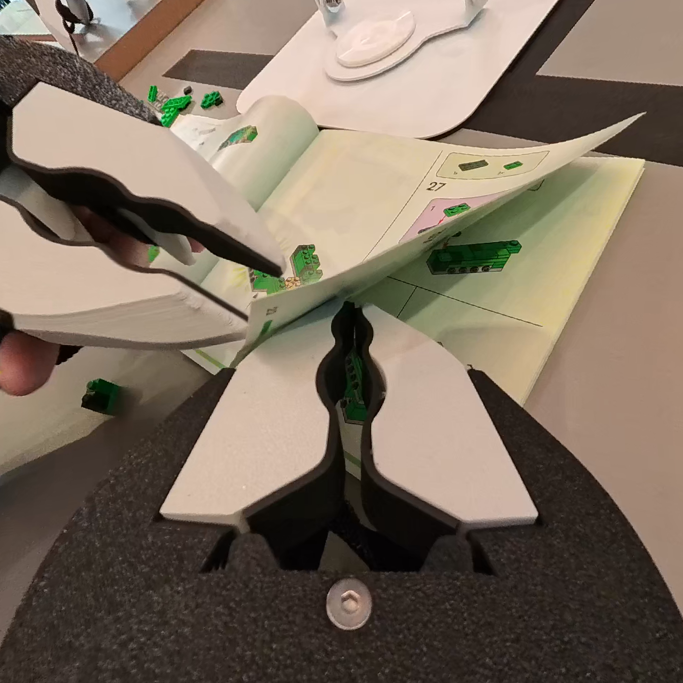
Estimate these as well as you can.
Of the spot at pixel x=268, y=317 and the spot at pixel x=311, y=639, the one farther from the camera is the spot at pixel x=268, y=317.
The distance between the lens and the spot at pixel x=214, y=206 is 10.8 cm.
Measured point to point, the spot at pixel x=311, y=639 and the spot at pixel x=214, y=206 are 10.0 cm apart.
